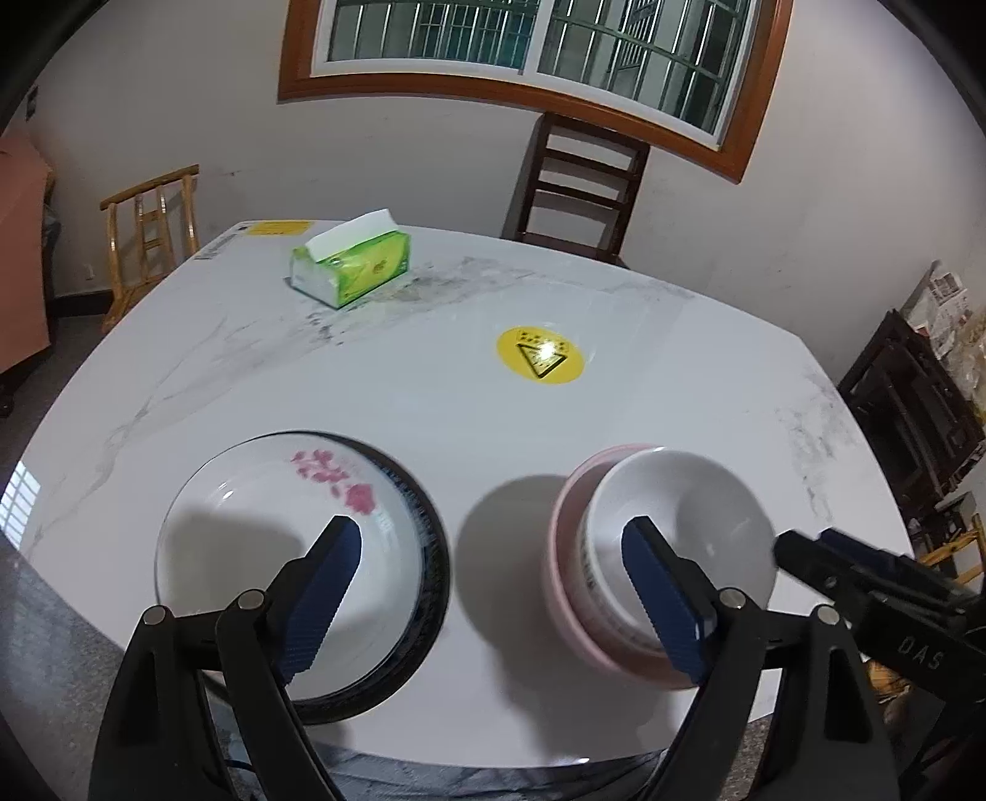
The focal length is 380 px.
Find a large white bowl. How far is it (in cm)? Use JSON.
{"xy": [703, 510], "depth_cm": 20.1}
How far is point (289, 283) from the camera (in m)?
0.429
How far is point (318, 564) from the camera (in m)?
0.083
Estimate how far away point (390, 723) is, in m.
0.158
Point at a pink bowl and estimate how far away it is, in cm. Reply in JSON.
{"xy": [586, 635], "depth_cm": 14.7}
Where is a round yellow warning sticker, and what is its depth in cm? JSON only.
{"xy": [539, 354], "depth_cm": 40.4}
